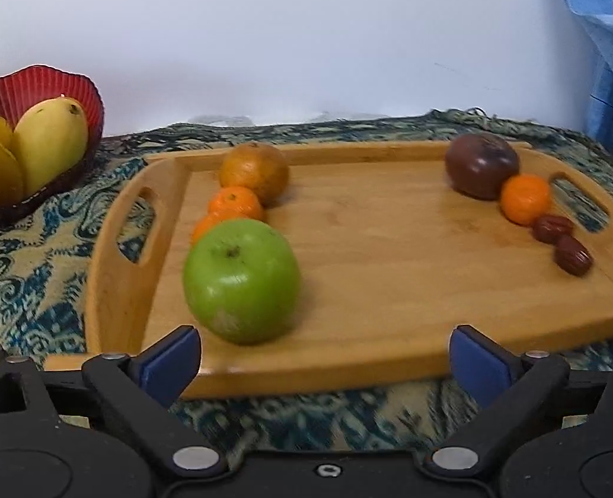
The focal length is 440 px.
depth at the red basket located at (12, 146)	13.3in
distant one of the dark purple fruit located at (482, 165), the wooden tray located at (390, 277)	the dark purple fruit
camera-to-tangerine located at (526, 200) distance	11.6in
foreground pick, the brownish orange fruit located at (255, 171) vs point (345, 17)	the brownish orange fruit located at (255, 171)
point (392, 225) rearward offset from point (216, 319)	4.5in
